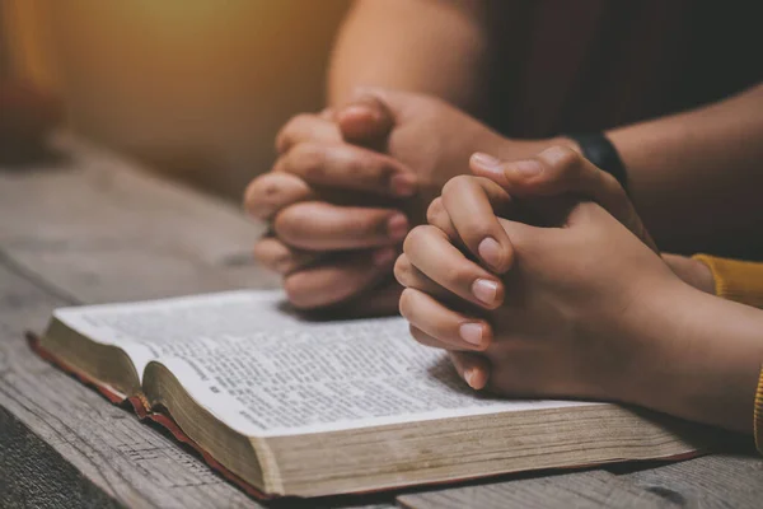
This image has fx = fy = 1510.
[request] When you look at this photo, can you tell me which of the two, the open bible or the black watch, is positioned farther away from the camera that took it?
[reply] The black watch.
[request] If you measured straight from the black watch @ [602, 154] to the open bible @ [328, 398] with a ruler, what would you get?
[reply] 23.0 centimeters.
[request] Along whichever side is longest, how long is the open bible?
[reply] 28.3 centimeters.
